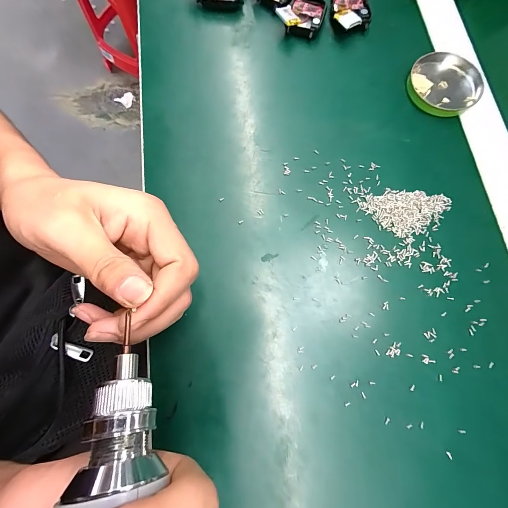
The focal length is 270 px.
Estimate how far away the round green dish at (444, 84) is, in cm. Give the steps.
Edge pixels: (405, 86), (484, 86)
Actual size: about 7.5 cm
Size in pixels = 484 - 405 = 79 px
Distance = focal length * actual size / size in pixels = 270 * 7.5 / 79 = 25.6 cm
